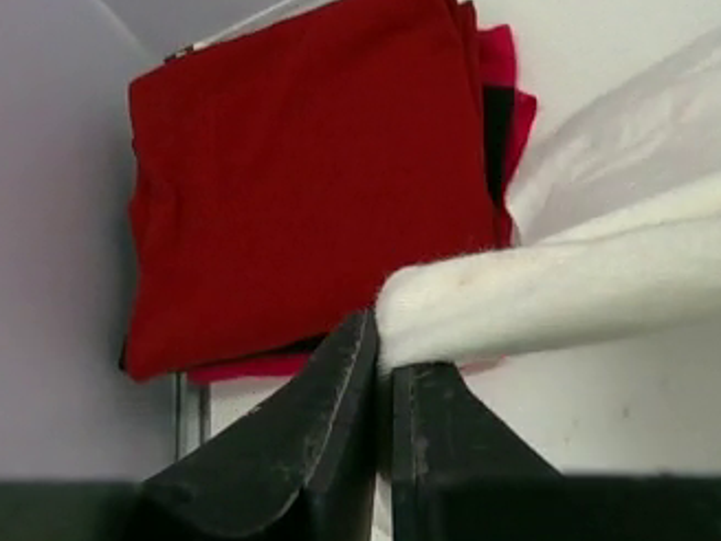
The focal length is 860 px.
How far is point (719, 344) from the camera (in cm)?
50.8
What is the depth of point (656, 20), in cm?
62.1
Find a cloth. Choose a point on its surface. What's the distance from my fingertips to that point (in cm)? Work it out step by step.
Where the fingertips would meet: at (390, 329), depth ≈ 14.9 cm
Cloth: at (311, 150), depth ≈ 57.2 cm
Forward = object depth - fingertip depth = 57.2 - 14.9 = 42.3 cm
Right of the fingertips ≈ -6.9 cm
Down from the fingertips ≈ -7.1 cm
Straight-line distance = sqrt(forward^2 + right^2 + down^2) = sqrt(42.3^2 + (-6.9)^2 + (-7.1)^2) = 43.4 cm
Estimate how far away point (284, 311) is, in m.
0.522
